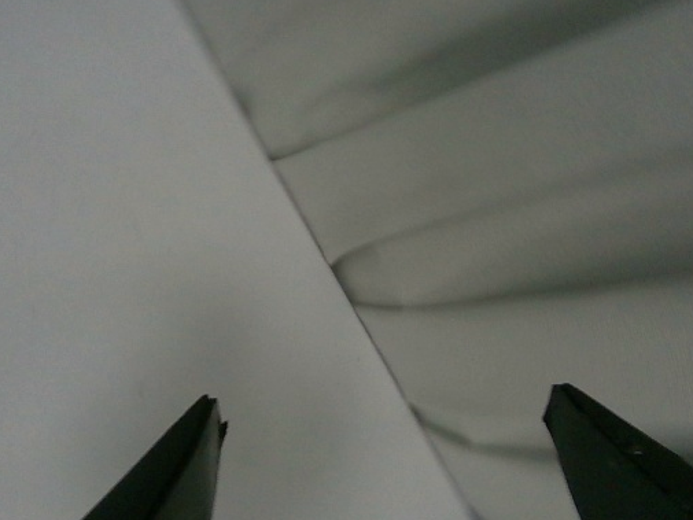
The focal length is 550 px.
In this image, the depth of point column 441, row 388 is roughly 39 cm.
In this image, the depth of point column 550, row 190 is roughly 26 cm.
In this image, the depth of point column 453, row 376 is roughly 37 cm.
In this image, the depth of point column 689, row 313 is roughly 25 cm.
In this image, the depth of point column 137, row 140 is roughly 31 cm.
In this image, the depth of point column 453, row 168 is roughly 28 cm.
